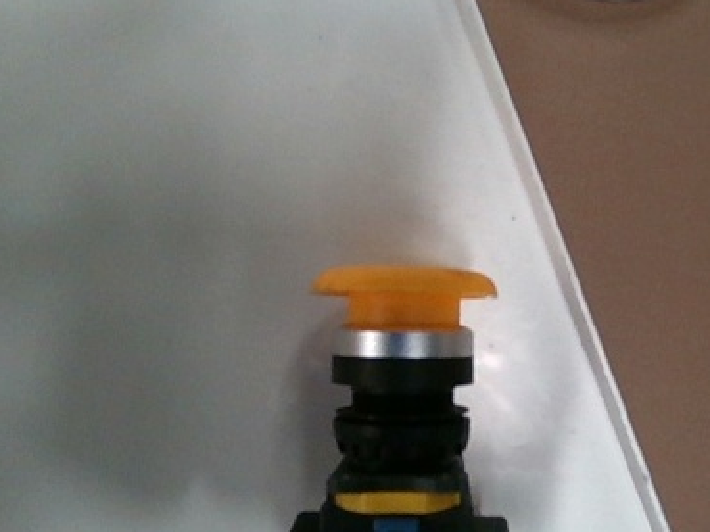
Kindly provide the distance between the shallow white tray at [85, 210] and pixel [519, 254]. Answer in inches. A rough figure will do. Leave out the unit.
4

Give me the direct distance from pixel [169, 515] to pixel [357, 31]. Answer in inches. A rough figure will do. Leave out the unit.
5

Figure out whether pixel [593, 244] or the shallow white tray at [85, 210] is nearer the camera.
shallow white tray at [85, 210]

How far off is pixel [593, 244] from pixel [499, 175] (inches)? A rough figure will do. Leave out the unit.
9

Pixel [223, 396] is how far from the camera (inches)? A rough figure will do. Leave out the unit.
7

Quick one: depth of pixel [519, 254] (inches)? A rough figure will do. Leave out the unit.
7

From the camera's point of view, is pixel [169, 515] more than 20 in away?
no

